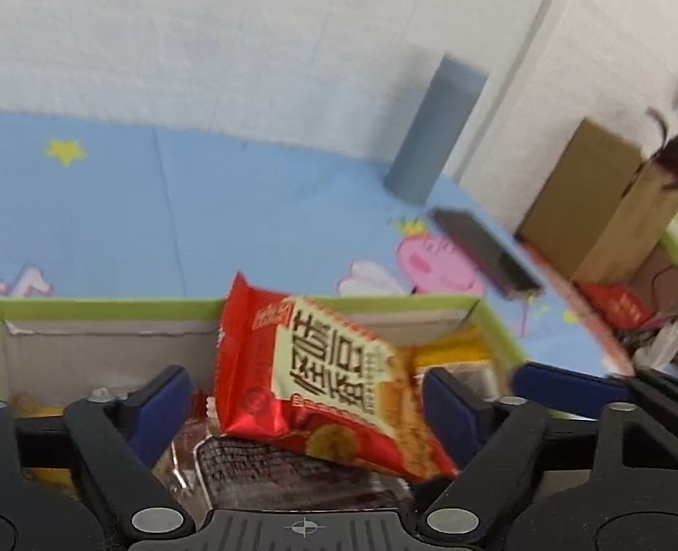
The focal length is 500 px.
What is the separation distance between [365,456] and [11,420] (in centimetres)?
13.7

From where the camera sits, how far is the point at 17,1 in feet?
1.192

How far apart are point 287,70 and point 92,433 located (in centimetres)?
53.3

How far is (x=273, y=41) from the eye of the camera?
0.511 metres

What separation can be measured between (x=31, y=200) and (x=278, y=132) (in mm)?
321

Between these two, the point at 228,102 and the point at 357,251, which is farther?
the point at 228,102

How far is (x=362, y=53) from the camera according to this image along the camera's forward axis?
563 millimetres

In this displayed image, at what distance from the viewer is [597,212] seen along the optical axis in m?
0.770

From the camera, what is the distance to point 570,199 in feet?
2.673

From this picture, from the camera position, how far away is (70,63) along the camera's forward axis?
0.434m

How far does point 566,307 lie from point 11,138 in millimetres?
645

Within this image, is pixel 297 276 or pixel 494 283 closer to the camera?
pixel 297 276

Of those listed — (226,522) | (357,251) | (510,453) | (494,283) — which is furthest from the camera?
(494,283)

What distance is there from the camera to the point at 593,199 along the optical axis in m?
0.775

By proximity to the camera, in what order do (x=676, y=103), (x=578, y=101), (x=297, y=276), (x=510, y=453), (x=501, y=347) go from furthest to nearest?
(x=676, y=103), (x=578, y=101), (x=297, y=276), (x=501, y=347), (x=510, y=453)

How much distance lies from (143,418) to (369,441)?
0.342 ft

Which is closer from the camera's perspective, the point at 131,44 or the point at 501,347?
the point at 501,347

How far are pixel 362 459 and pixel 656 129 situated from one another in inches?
40.77

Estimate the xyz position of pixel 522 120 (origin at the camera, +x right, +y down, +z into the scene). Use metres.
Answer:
(0.295, -0.243, 0.735)

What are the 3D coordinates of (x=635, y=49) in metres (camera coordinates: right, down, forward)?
(0.538, -0.397, 0.718)

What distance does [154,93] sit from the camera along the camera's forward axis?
0.499m

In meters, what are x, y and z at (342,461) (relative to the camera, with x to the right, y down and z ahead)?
(0.002, 0.073, 0.188)

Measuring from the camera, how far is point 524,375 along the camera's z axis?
0.675ft
